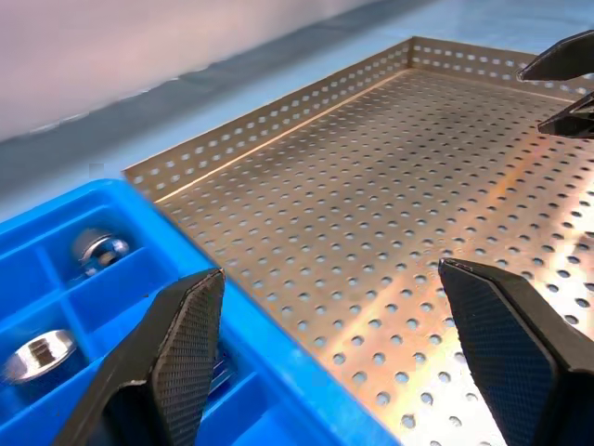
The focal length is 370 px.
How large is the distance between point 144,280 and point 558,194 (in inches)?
11.75

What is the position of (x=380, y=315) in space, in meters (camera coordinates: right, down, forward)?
(0.048, 0.050, 0.206)

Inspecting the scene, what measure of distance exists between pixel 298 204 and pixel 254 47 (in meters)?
0.433

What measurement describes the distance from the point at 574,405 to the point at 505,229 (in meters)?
0.214

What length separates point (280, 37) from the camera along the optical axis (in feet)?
2.069

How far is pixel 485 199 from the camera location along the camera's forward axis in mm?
273

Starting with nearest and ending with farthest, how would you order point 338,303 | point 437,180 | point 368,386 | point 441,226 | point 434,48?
point 368,386, point 338,303, point 441,226, point 437,180, point 434,48

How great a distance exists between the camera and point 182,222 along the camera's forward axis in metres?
0.296

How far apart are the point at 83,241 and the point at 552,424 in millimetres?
254

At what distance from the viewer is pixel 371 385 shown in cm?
17.7

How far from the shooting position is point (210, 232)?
28.3 centimetres

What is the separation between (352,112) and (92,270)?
0.300 meters

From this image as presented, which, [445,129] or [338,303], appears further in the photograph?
[445,129]

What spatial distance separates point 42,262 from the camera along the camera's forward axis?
0.714 ft

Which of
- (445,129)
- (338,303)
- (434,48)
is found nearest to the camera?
(338,303)

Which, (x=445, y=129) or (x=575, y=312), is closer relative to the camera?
(x=575, y=312)

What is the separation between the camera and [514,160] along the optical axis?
12.04 inches

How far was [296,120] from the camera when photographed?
0.388 metres

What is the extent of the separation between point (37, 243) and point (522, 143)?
383mm

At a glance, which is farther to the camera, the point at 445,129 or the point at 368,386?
the point at 445,129

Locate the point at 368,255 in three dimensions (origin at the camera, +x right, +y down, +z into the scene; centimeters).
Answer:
(4.7, 1.9, 24.0)

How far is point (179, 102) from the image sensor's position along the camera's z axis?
47.9 cm

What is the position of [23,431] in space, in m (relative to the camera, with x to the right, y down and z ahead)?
(-0.110, 0.082, 0.146)
